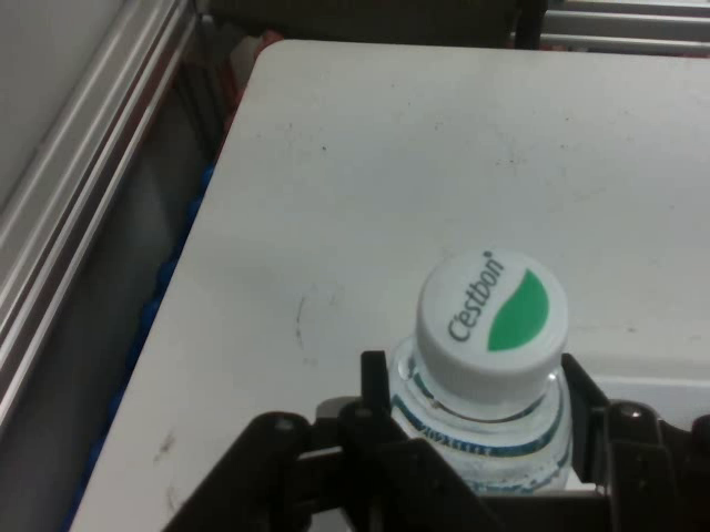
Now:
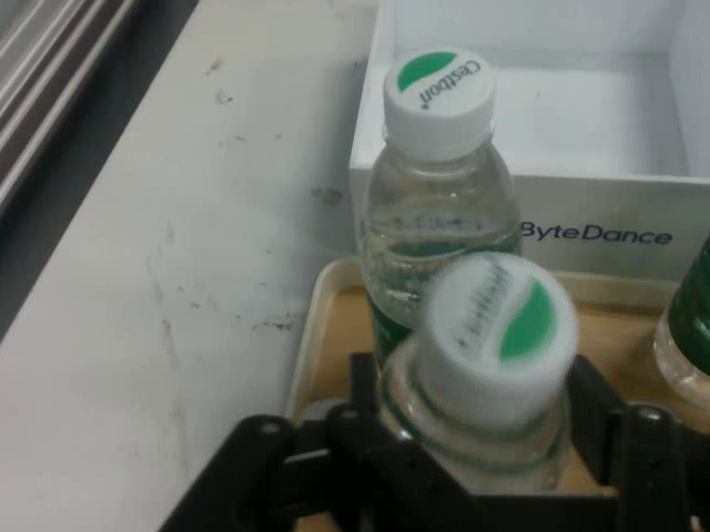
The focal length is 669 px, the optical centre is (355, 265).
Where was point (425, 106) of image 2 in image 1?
out of view
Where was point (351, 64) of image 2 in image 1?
hidden
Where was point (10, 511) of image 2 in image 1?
out of view
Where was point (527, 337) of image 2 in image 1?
moved
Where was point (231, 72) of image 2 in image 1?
[185, 459]
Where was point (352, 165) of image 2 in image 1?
out of view
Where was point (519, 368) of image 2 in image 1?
moved
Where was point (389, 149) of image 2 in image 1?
out of view
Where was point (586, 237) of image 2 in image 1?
out of view
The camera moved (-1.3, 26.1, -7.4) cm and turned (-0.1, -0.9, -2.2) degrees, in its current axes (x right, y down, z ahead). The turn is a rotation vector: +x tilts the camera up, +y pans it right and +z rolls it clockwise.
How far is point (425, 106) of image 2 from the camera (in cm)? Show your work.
Same point in image 1: out of view, so can't triangulate
Depth by eye ≈ 18.6 cm
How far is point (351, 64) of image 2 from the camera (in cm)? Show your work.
Same point in image 1: hidden, so can't triangulate
Depth by eye ≈ 49.6 cm
